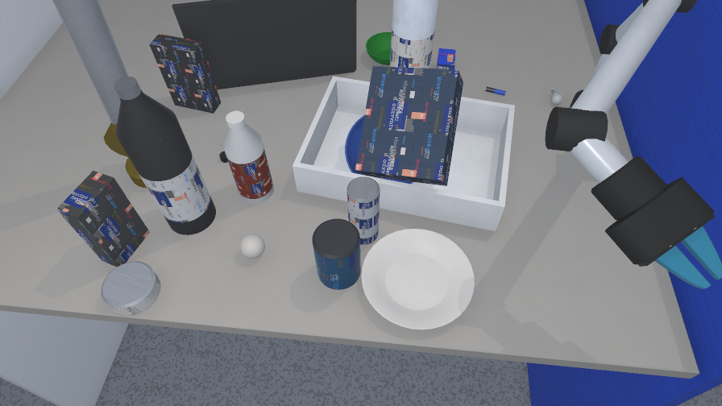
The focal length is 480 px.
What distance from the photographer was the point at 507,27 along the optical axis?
1.246 metres

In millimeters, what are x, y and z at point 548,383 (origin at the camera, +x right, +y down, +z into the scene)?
(547, 526, 1403)

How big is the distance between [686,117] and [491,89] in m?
0.389

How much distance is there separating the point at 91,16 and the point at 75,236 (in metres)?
0.407

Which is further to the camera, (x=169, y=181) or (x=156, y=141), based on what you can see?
(x=169, y=181)

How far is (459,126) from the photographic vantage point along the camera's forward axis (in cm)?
102.8

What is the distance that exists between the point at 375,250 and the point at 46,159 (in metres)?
0.713

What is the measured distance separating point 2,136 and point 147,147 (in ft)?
1.887

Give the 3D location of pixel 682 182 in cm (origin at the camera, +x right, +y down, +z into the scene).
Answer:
(37.3, -2.4, 55.7)

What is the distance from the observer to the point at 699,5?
2.666 feet

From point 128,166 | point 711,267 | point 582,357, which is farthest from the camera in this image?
point 128,166

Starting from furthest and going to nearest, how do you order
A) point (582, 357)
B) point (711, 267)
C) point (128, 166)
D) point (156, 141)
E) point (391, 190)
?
1. point (128, 166)
2. point (391, 190)
3. point (582, 357)
4. point (156, 141)
5. point (711, 267)

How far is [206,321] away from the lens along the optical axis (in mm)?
776

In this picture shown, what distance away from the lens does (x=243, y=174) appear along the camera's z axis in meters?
0.846

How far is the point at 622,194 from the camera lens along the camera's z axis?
56.2cm

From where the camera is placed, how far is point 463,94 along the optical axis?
3.589ft

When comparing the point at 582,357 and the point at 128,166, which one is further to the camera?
the point at 128,166

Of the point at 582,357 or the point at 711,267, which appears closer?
the point at 711,267

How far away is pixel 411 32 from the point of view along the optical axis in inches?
37.26

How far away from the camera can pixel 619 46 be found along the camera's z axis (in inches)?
26.19

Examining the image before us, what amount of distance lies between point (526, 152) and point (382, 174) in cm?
33.4

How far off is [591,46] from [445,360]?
1.064 meters

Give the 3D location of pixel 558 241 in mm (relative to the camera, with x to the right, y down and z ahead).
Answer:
(352, 68, 859)
